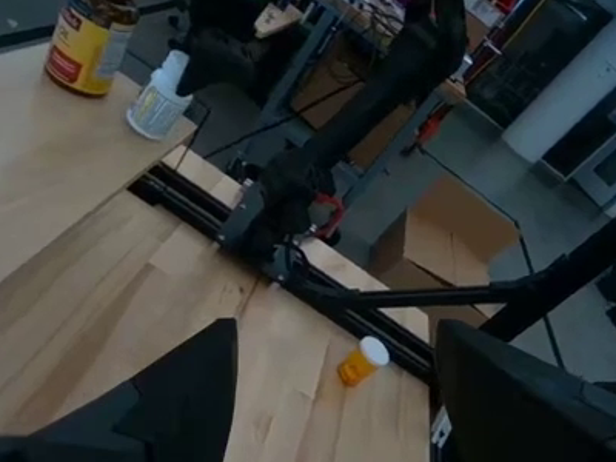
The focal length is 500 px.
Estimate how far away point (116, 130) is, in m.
0.550
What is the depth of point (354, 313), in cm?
81.3
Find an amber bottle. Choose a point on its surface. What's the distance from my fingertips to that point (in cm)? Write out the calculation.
Where the fingertips would meet: at (342, 344), depth ≈ 11.0 cm
Amber bottle: at (93, 33), depth ≈ 50.9 cm
Ahead = object depth − fingertip depth = 50.9 − 11.0 = 39.9 cm
Right of the fingertips ≈ -21.9 cm
Down from the fingertips ≈ -24.9 cm
Total distance = √(ahead² + right² + down²) = √(39.9² + (-21.9)² + (-24.9)²) = 51.9 cm
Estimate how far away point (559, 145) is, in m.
5.793
